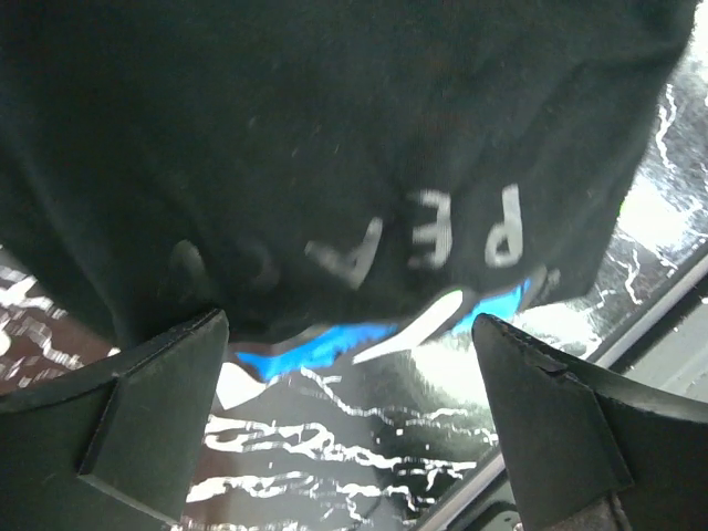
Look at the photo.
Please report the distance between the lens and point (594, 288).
Around 25 cm
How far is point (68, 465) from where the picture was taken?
Around 7 cm
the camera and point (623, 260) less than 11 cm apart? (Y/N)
N
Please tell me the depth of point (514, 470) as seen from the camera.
Around 11 cm
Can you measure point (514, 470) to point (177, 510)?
Around 9 cm
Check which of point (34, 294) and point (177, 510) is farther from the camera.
Point (34, 294)
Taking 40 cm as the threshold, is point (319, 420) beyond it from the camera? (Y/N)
N
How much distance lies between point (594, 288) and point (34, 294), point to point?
Around 28 cm
